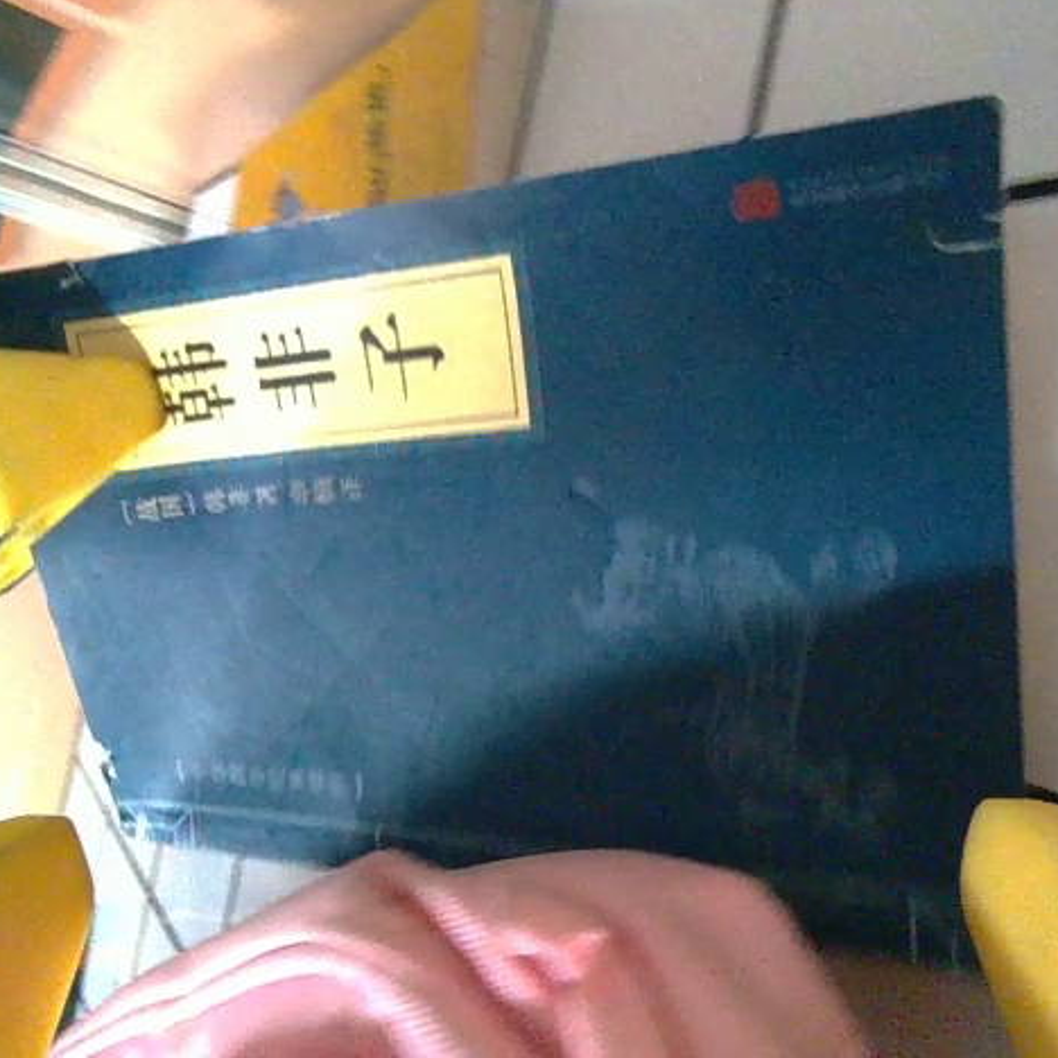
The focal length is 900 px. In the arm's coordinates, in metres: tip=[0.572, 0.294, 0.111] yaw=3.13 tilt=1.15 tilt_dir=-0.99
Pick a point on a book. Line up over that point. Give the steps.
Book: at (568, 509)
Where the gripper would land: (926, 859)
Gap right in the image ≈ -0.026 m
Gap up in the image ≈ 0.057 m
Image right, in the arm's axes = (cos(yaw), sin(yaw)) = (cos(3.13), sin(3.13)) = (-1.000, 0.012)
Image up, in the arm's axes = (-sin(yaw), cos(yaw)) = (-0.012, -1.000)
Move = gap right × image right + gap up × image up = -0.026 × (-1.000, 0.012) + 0.057 × (-0.012, -1.000) = (0.025, -0.057) m
New position = tip + move = (0.572, 0.294) + (0.025, -0.057) = (0.597, 0.237) m
Distance to move = √(0.025² + (-0.057)²) = 0.062 m
Lined up before moving (within 0.02 m)? 0.062 ≥ 0.02, so no
